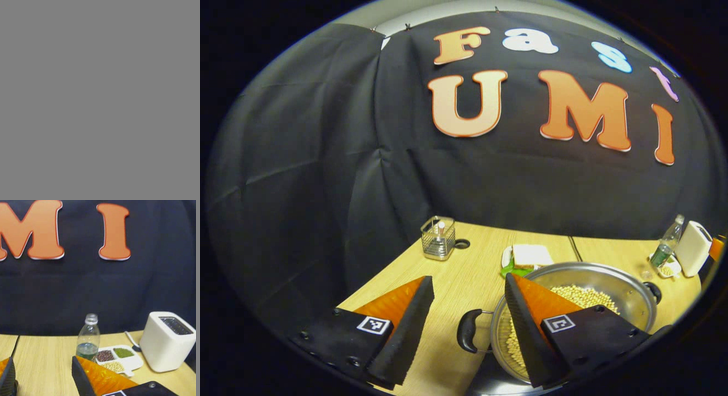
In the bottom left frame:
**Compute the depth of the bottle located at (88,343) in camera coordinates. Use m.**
0.376

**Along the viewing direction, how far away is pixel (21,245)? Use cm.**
52.8

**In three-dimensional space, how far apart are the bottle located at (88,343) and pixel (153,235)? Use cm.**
62.4

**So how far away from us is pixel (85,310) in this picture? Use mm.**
695

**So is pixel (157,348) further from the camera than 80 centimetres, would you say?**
No

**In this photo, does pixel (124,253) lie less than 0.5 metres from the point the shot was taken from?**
No

